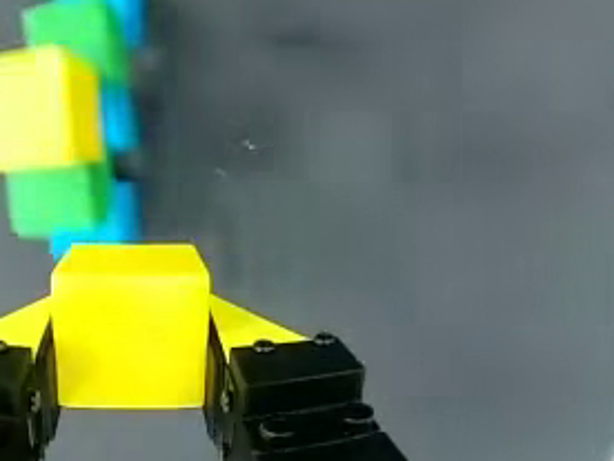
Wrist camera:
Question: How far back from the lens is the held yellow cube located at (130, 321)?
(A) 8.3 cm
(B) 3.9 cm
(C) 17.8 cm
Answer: A

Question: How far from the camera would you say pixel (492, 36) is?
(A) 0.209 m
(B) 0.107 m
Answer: A

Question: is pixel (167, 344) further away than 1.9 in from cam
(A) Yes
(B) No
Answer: A

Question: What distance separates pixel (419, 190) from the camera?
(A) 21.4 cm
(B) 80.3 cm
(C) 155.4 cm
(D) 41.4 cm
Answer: A

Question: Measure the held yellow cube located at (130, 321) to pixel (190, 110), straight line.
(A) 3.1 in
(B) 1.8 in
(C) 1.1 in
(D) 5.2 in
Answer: D

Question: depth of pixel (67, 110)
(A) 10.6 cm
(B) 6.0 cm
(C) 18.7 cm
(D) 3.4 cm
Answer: A

